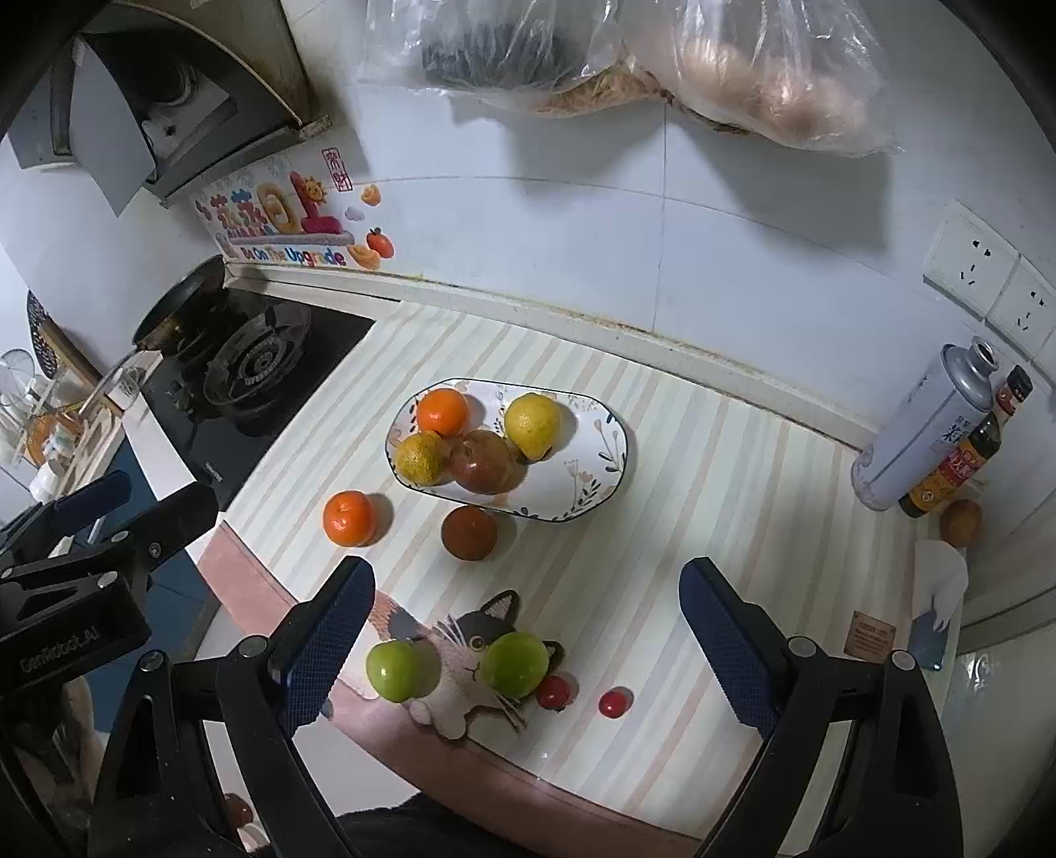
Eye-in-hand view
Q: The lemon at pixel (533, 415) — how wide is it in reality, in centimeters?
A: about 5.9 cm
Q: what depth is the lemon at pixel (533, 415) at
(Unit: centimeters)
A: about 40.9 cm
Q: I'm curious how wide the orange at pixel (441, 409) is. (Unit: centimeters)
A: about 5.8 cm
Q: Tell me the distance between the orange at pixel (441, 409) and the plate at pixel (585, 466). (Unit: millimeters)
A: about 167 mm
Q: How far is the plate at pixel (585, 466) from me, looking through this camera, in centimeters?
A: about 43.3 cm
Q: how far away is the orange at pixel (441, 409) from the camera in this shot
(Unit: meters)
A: about 0.443 m
